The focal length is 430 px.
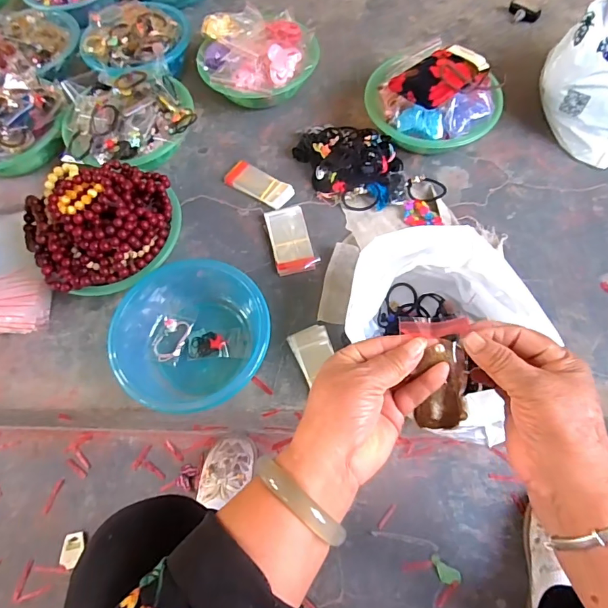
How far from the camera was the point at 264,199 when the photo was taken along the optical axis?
77.9 cm

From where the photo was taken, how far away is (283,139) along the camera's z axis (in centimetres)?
84.4

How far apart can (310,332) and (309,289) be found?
71 mm

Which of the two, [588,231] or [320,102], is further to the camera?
[320,102]

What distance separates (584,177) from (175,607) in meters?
0.89

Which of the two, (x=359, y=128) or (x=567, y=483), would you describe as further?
(x=359, y=128)

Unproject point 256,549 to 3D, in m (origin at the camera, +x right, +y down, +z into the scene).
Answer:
(-0.028, 0.143, 0.252)

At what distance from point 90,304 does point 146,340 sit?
0.436 feet

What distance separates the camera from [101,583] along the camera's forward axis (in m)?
0.29

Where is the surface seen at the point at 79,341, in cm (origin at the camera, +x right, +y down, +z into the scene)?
(-36.3, 6.1, 69.7)

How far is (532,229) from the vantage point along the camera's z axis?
73.8cm

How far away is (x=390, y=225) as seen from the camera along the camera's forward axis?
75.2 centimetres

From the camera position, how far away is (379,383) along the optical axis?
0.30 m

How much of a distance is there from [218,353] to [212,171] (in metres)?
0.37

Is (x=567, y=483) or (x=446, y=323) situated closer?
(x=567, y=483)

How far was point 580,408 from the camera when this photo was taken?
0.880 ft

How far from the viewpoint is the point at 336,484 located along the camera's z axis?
28.3 centimetres

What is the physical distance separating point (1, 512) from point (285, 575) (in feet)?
2.49

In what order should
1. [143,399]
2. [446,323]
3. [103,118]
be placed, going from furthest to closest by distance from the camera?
[103,118] → [143,399] → [446,323]

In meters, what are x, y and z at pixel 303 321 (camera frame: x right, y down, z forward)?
(-0.001, 0.028, 0.691)

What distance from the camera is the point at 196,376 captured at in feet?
2.15

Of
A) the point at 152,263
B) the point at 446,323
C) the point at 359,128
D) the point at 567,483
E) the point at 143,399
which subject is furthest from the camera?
the point at 359,128

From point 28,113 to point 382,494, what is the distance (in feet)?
3.07
